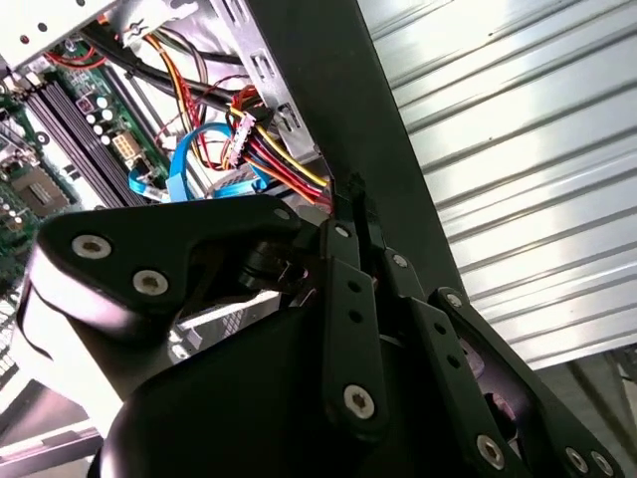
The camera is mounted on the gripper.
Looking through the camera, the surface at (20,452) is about 11.5 inches away.
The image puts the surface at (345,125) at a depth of 6.4 inches.
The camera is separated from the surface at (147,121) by 12.9 inches.
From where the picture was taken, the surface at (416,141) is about 13.3 inches away.
